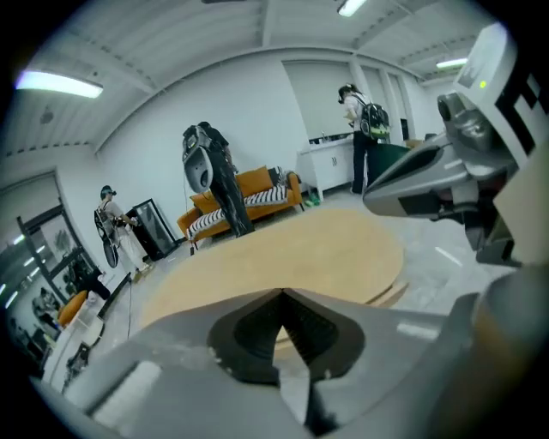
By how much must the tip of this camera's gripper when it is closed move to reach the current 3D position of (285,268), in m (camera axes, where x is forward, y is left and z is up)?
(0.262, -0.013, -0.083)

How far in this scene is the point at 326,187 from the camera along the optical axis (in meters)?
1.81

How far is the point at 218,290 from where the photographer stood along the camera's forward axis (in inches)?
14.40

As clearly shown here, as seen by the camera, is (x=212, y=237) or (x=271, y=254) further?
(x=212, y=237)

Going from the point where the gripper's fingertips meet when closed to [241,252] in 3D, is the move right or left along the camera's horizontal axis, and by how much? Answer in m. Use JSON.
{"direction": "left", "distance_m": 0.161}

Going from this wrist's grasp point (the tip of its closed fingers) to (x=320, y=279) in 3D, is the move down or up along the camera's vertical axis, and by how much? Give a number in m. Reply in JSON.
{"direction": "down", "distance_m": 0.090}

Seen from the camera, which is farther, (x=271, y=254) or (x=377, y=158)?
(x=377, y=158)

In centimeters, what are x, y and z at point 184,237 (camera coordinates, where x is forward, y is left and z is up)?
(223.2, 186.8, -28.2)

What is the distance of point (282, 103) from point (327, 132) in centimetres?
92.0

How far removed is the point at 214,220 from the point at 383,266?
1.67m

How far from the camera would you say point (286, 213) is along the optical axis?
183.6cm

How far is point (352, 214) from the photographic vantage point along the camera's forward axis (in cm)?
49.8

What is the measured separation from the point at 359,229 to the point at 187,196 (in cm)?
245.2

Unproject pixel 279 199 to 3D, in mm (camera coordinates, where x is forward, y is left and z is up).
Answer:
(1539, -11, 284)

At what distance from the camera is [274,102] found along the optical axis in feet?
5.18

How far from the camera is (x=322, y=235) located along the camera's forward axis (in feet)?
1.49

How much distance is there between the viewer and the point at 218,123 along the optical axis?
1584 mm

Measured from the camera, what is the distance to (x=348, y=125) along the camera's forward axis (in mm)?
1938

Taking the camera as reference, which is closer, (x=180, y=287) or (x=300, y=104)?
(x=180, y=287)

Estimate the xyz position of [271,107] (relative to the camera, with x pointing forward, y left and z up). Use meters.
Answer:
(1.611, 0.105, 1.787)

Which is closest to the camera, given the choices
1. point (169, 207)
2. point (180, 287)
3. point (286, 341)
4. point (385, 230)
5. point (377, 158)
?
point (286, 341)

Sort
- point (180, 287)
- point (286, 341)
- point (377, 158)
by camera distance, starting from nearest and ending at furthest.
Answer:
point (286, 341) < point (180, 287) < point (377, 158)

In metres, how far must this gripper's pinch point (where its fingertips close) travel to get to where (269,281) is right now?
0.26

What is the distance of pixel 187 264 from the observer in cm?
56.1

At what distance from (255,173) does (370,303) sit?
76.61 inches

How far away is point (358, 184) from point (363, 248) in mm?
1691

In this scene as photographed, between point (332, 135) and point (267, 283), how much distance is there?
2.61 metres
